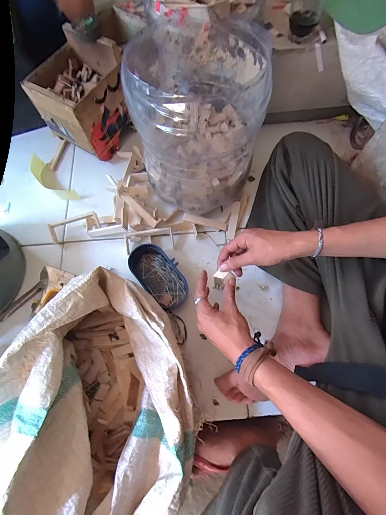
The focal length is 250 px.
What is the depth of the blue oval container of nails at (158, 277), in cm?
55.4
